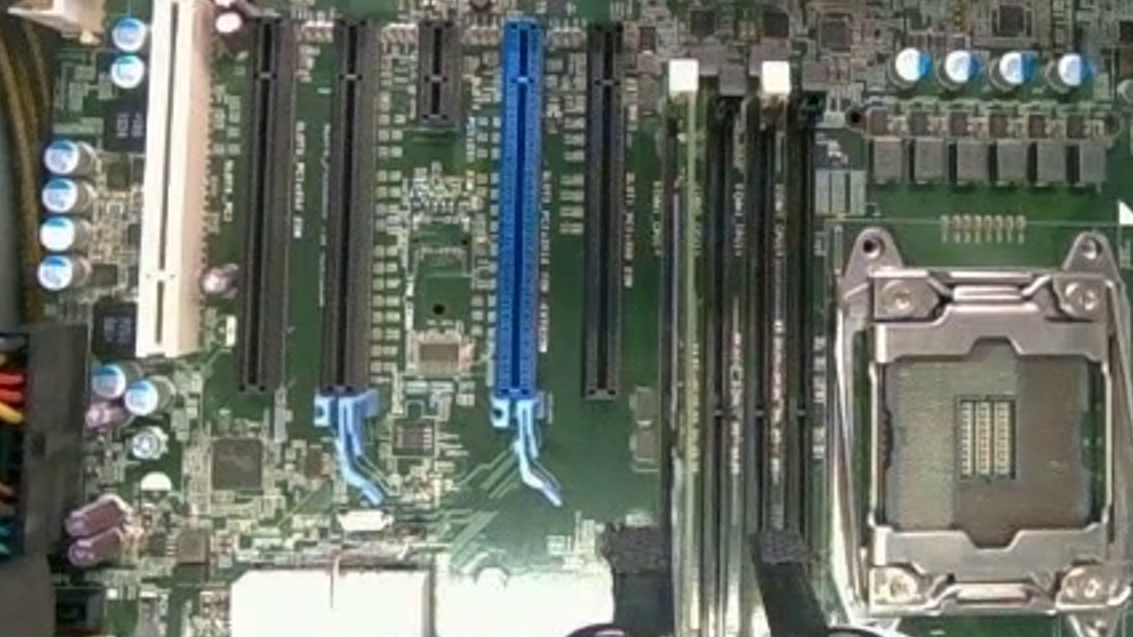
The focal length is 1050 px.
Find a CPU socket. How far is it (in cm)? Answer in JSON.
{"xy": [993, 491], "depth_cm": 25.9}
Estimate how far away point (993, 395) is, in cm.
26.1
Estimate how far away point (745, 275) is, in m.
0.261
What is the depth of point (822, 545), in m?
0.257
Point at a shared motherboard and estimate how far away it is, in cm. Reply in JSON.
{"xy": [518, 214], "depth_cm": 25.7}
